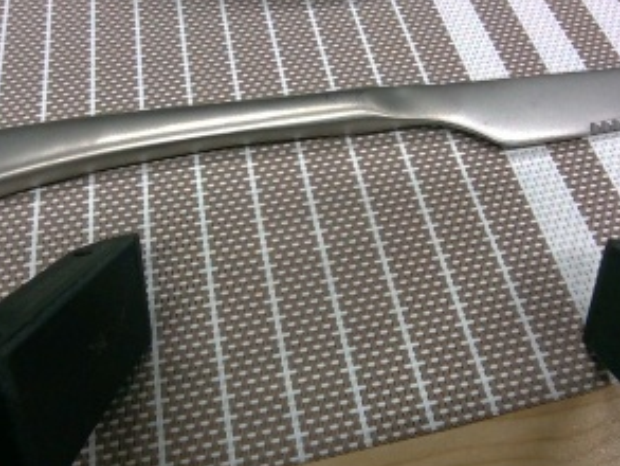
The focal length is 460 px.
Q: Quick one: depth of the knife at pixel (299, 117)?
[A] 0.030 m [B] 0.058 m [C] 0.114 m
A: C
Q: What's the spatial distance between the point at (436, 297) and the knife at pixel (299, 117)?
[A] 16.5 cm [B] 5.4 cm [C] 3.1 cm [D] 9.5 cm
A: B
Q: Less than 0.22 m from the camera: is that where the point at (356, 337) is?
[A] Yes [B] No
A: A
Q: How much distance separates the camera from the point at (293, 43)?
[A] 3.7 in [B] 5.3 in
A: B
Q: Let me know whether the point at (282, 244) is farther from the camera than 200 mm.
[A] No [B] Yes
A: A
